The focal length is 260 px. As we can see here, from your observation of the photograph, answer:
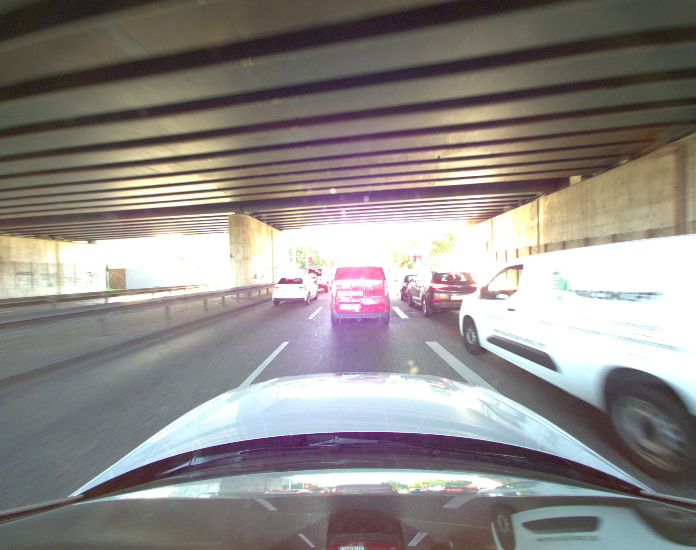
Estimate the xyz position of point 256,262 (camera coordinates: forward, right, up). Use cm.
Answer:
(1595, -594, 68)

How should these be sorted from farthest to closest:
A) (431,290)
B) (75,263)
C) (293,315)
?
(75,263) > (293,315) > (431,290)

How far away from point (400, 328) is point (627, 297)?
17.2 ft

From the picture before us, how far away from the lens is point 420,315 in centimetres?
939

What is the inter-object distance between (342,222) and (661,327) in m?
18.4

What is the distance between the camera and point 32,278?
20712mm

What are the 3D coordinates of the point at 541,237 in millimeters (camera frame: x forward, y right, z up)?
(12194, 8842, 1648)

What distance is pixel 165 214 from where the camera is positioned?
1651cm

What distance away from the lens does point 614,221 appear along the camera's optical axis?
28.3 ft

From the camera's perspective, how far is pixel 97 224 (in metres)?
18.5

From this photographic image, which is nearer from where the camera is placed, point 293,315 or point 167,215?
point 293,315

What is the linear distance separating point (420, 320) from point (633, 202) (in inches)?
293

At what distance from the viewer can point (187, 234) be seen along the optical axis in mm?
24066

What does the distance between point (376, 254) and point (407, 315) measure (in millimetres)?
71259

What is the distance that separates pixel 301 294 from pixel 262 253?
21.2 feet

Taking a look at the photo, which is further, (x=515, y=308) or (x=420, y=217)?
(x=420, y=217)

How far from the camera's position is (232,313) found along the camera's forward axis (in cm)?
1007

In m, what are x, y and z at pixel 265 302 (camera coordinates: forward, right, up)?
(13.57, -4.55, -1.49)

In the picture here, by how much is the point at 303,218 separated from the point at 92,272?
923 inches

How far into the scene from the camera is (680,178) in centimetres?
678

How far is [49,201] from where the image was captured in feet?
40.0

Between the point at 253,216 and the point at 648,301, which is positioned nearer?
the point at 648,301

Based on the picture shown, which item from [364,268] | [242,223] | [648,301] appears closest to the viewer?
[648,301]
